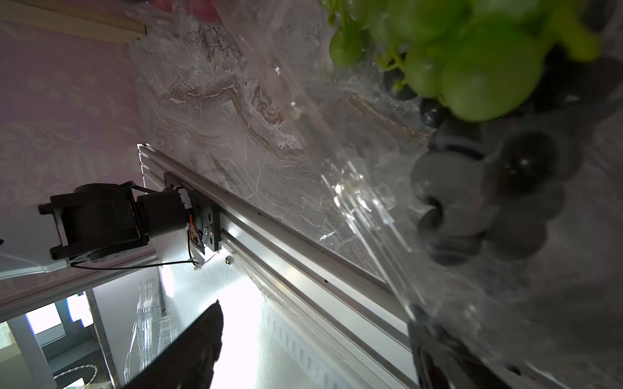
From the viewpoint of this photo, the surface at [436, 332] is 12.6 centimeters away.
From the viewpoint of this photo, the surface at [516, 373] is 11.0 centimeters away.
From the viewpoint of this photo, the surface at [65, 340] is 66.9 centimeters away.
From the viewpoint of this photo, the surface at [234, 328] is 34.6 centimeters away.
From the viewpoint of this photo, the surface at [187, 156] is 34.5 centimeters away.
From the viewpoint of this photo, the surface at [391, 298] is 15.0 centimeters away.
